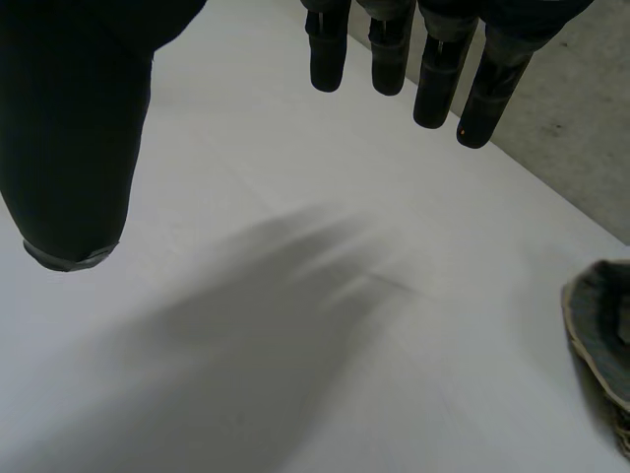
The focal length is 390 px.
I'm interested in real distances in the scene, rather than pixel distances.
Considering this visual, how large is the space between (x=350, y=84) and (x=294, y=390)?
1.459 feet

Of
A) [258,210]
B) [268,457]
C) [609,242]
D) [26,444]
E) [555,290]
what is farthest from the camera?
[609,242]

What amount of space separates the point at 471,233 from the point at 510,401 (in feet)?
0.56

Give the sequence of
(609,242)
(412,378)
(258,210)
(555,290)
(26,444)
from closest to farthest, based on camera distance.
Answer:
(26,444)
(412,378)
(258,210)
(555,290)
(609,242)

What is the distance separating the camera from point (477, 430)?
0.20 metres

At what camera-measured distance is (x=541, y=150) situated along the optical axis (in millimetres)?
621

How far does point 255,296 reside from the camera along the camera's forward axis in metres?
0.20

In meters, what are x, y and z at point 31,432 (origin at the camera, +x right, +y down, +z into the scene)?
(-0.094, 0.067, 0.129)

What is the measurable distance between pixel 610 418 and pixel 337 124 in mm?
328

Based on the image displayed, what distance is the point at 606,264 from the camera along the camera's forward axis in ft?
1.09

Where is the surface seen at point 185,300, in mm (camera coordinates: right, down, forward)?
(-61, 32, 186)

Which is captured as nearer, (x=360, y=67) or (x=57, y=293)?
(x=57, y=293)

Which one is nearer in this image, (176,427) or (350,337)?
(176,427)

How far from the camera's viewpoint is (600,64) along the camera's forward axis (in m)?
0.55

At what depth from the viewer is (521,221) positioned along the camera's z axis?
44.5cm

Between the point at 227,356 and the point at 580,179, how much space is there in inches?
25.14

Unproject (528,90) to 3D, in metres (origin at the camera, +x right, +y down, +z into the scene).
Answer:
(0.344, -0.227, 0.611)

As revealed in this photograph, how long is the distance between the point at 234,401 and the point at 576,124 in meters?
0.65

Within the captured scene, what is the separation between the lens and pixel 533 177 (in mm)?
619

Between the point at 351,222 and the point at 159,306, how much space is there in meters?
0.16

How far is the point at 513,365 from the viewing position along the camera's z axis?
25.4 cm

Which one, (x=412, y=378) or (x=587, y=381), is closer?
(x=412, y=378)

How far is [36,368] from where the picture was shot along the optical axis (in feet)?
0.47
